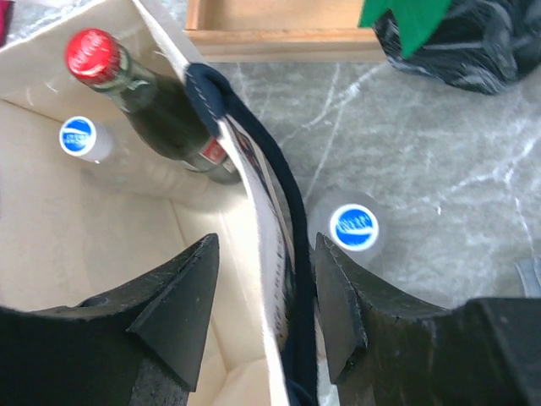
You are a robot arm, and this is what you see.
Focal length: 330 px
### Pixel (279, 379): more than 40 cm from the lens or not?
nope

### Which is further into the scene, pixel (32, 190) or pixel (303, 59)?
pixel (303, 59)

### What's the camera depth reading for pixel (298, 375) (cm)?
approximately 19.4 cm

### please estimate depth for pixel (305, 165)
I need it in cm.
approximately 43.0 cm

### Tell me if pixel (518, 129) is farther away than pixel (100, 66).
yep

